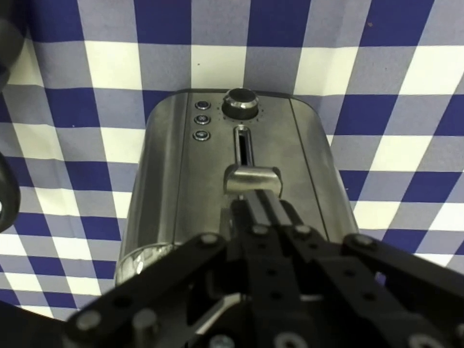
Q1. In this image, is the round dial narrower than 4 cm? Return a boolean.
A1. True

